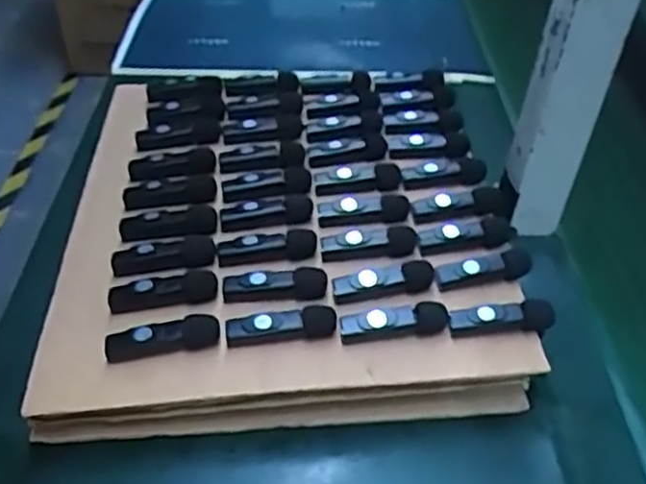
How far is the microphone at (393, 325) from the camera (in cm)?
40.2
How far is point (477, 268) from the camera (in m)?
0.427
